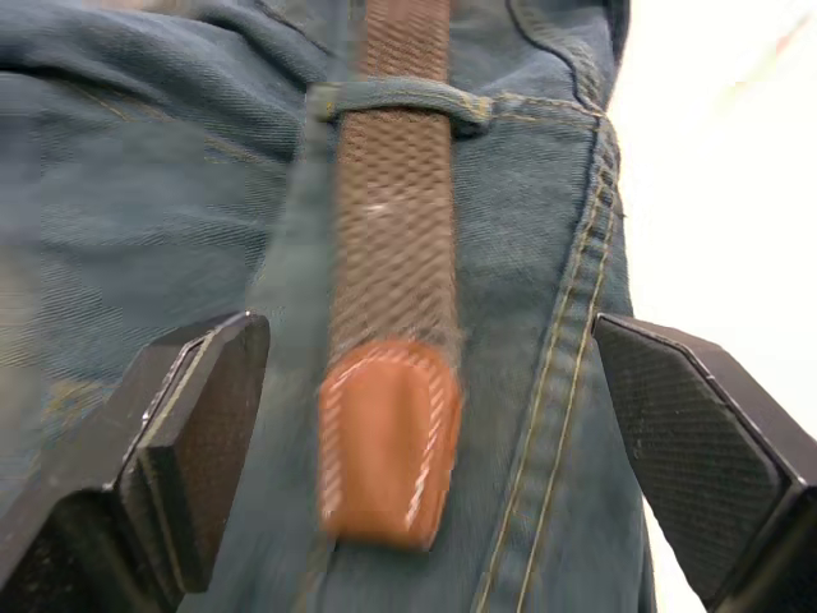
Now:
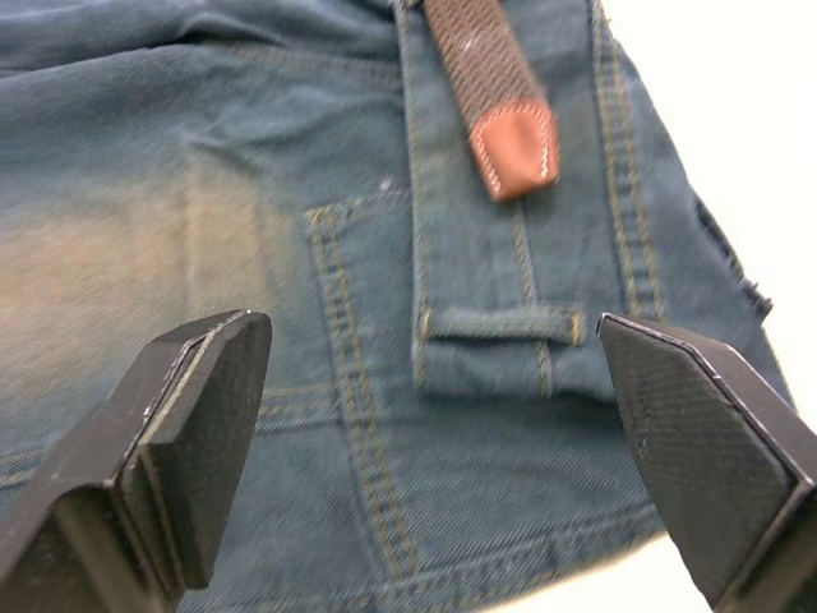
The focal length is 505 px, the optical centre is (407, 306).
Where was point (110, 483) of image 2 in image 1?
on the gripper
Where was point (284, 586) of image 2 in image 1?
out of view
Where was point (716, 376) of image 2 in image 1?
on the gripper
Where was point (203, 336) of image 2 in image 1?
on the gripper
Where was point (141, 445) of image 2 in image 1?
on the gripper
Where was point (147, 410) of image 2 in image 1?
on the gripper
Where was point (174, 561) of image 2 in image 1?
on the gripper
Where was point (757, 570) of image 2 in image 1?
on the gripper
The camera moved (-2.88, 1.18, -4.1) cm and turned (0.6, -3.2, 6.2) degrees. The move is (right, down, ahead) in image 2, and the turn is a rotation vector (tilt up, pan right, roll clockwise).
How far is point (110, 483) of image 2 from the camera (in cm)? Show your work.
In image 1: it moves with the camera, so can't triangulate
Estimated depth ≈ 5.6 cm
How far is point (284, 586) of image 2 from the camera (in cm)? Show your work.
In image 1: out of view, so can't triangulate
Estimated depth ≈ 18.5 cm
